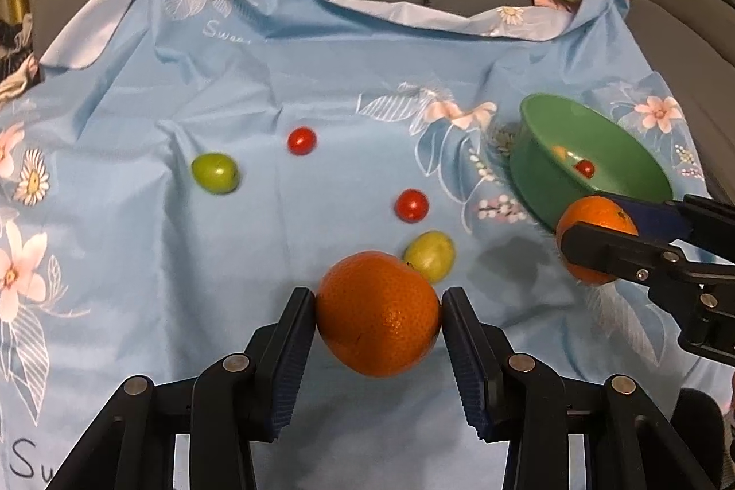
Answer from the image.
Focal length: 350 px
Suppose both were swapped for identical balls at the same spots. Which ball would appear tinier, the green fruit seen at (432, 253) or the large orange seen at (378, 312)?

The green fruit.

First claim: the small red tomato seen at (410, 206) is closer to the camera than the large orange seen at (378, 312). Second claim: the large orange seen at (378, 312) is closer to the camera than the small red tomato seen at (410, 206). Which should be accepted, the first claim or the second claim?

The second claim.

